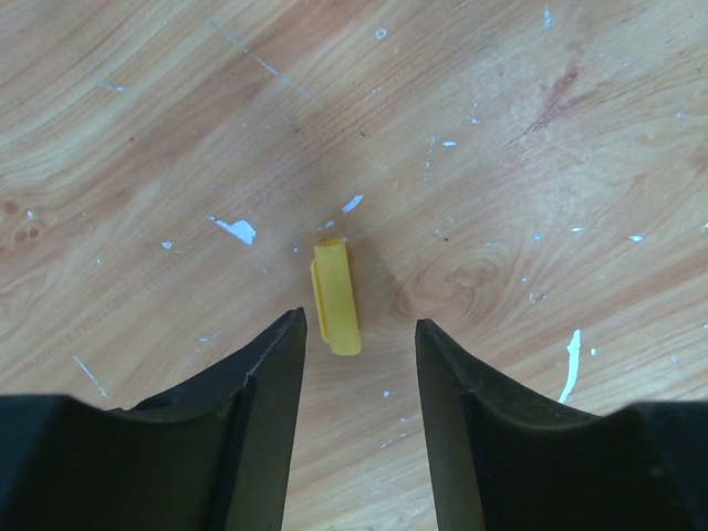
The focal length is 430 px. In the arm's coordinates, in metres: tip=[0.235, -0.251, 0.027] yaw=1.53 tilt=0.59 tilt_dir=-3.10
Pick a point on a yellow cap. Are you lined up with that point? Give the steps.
Yellow cap: pixel (337, 323)
Going straight down, the gripper lands at: (360, 311)
Offset right in the image ~ -0.008 m
Offset up in the image ~ -0.004 m
Image right, in the arm's axes = (cos(yaw), sin(yaw)) = (cos(1.53), sin(1.53)) = (0.041, 0.999)
Image up, in the arm's axes = (-sin(yaw), cos(yaw)) = (-0.999, 0.041)
Move = offset right * image right + offset up * image up = -0.008 * (0.041, 0.999) + (-0.004) * (-0.999, 0.041) = (0.004, -0.008) m
Target = tip + move = (0.235, -0.251) + (0.004, -0.008) = (0.239, -0.259) m
Length of the move = sqrt(0.004**2 + (-0.008)**2) = 0.009 m
Lined up (within 0.02 m)? 0.009 < 0.02, so yes
